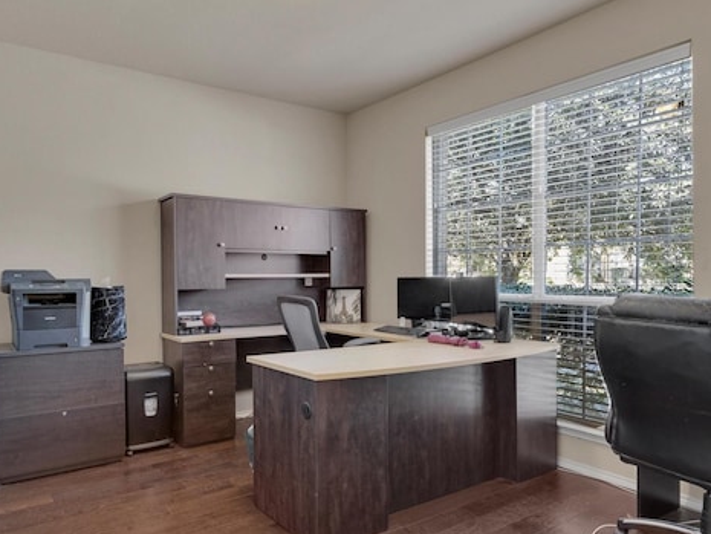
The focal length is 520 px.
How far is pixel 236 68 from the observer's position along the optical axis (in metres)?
4.02

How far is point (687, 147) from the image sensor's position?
3001 mm

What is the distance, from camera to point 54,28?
128 inches

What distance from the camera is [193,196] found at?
3.89 metres

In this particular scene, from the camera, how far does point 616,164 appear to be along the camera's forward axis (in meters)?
3.28

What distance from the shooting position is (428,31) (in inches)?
139

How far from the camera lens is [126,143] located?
12.9 ft

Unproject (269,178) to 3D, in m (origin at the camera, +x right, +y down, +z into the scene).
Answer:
(-0.80, -0.81, 4.76)

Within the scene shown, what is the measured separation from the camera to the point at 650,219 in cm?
314

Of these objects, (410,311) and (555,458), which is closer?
(555,458)

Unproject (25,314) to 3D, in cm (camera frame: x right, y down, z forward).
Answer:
(-203, 29, 300)

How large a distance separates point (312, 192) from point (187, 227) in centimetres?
152

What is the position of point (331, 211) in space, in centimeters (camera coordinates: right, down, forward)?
(-23, -50, 473)

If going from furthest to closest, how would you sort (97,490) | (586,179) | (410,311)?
1. (410,311)
2. (586,179)
3. (97,490)

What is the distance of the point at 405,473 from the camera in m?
2.80

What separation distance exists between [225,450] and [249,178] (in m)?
2.35

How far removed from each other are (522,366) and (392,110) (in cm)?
268

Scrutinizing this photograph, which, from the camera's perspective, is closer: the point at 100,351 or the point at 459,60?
the point at 100,351

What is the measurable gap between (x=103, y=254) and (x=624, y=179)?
3.58m

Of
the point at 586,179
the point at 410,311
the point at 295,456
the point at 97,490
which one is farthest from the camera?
the point at 410,311

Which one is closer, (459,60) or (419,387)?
(419,387)

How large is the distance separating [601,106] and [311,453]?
2728mm

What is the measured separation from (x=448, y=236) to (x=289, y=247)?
134cm
